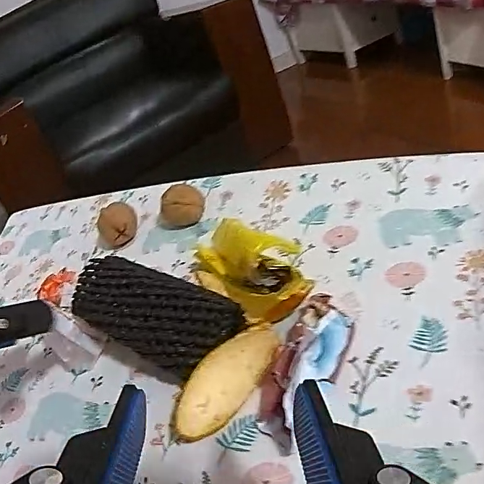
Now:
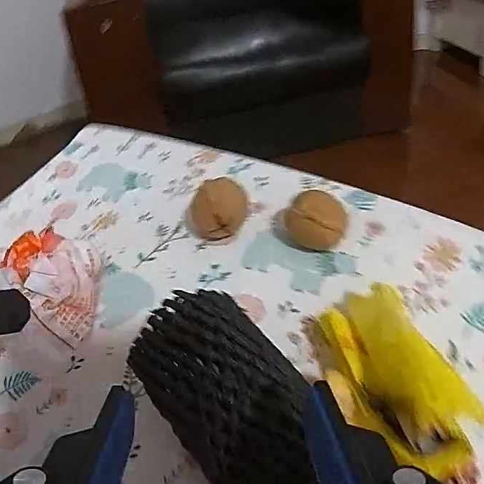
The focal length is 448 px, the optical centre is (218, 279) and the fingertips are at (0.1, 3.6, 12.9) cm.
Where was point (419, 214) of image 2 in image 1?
[255, 174]
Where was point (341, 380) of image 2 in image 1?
[211, 275]
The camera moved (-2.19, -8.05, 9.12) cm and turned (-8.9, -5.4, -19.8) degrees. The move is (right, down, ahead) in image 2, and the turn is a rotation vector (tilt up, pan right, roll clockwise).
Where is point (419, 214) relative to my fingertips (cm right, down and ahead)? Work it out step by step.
Same point in image 1: (255, 174)
Lens distortion: large, but it mostly cancels out here
Corrected for the turn = (255, 174) rotated by (8.9, 5.4, 19.8) degrees = (348, 124)
Parallax in y = 124 − 214 = -90 px
Pixels from centre = 124 − 279 = -155 px
Depth = (focal length × move down − pixels from centre × move ahead) ÷ parallax = (448 × (-8.05) − (-155) × 9.12) ÷ (-90) = (-3606.4 − (-1413.6)) ÷ (-90) = -2192.8 ÷ (-90) = 24.4 cm
Right of the camera ≈ 11.9 cm
Down from the camera ≈ -3.9 cm
From the fingertips = (right, down, depth) − fingertips = (11.9, -3.9, 24.4) − (0.1, 3.6, 12.9) = (11.8, -7.5, 11.5) cm
Between the fingers? no
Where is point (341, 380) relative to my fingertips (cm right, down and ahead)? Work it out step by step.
Same point in image 1: (211, 275)
Lens distortion: small
Corrected for the turn = (211, 275) rotated by (8.9, 5.4, 19.8) degrees = (267, 211)
Parallax in y = 211 − 380 = -169 px
Pixels from centre = 211 − 279 = -68 px
Depth = (focal length × move down − pixels from centre × move ahead) ÷ parallax = (448 × (-8.05) − (-68) × 9.12) ÷ (-169) = (-3606.4 − (-620.16)) ÷ (-169) = -2986.24 ÷ (-169) = 17.7 cm
Right of the camera ≈ 5.1 cm
Down from the camera ≈ 4.2 cm
From the fingertips = (right, down, depth) − fingertips = (5.1, 4.2, 17.7) − (0.1, 3.6, 12.9) = (5.0, 0.6, 4.8) cm
Between the fingers? no
